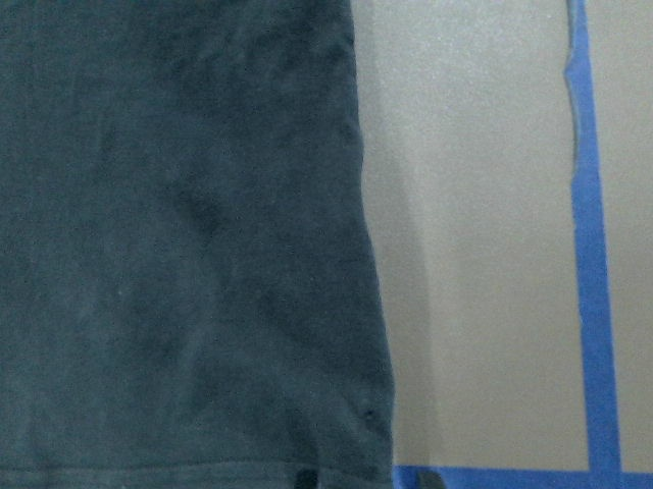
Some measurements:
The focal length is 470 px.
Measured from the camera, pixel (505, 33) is 17 cm away.
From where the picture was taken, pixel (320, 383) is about 16 cm away.
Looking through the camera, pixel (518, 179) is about 17 cm away.
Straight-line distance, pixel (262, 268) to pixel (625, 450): 13 cm.
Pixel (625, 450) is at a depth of 15 cm.
